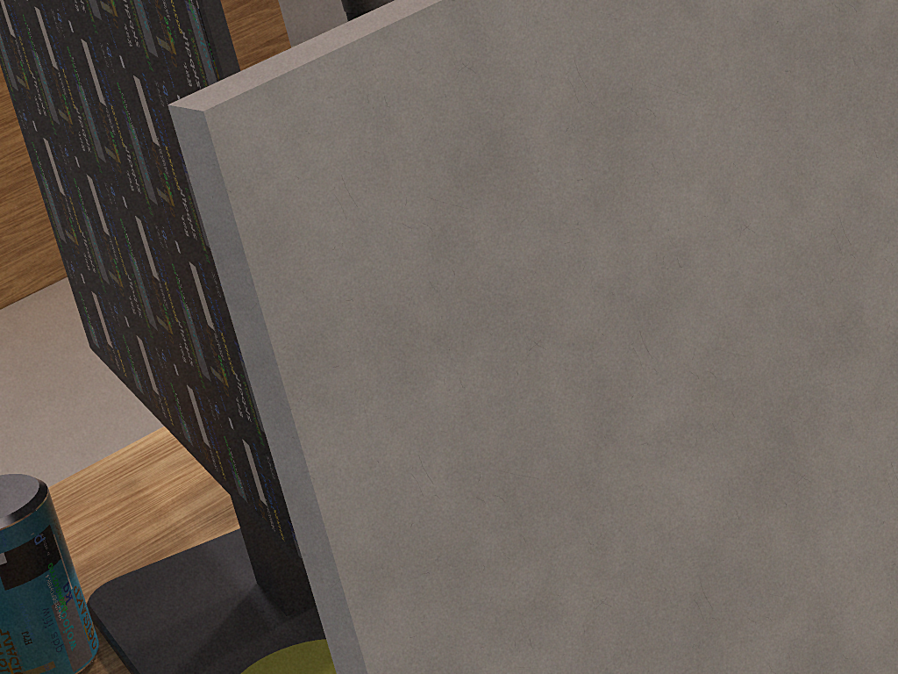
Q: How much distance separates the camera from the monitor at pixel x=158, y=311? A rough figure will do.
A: Looks like 165 centimetres.
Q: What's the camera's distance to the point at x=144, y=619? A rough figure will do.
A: About 172 centimetres.
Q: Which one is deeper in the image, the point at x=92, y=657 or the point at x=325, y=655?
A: The farther one is the point at x=92, y=657.
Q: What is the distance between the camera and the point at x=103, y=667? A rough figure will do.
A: Roughly 170 centimetres from the viewpoint.
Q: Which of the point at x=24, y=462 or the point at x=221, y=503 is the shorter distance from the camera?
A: Going with the point at x=221, y=503.
